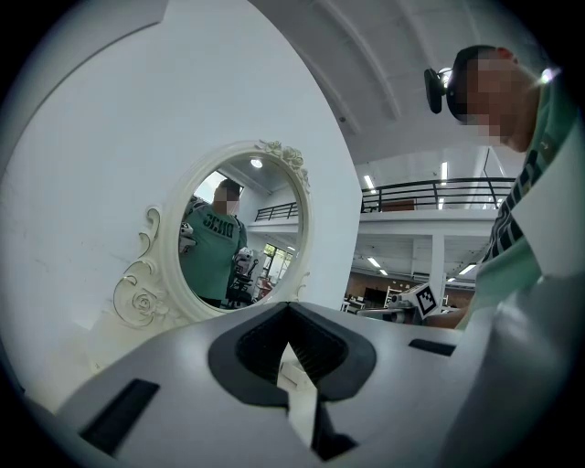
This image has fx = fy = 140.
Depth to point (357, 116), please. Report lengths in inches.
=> 126.5 inches.
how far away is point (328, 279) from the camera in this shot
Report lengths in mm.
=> 782 millimetres.
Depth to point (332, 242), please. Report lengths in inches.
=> 31.1 inches.
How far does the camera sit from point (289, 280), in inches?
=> 22.2 inches.
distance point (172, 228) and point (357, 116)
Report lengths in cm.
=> 518.4 centimetres.
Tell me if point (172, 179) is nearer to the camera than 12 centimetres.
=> No.
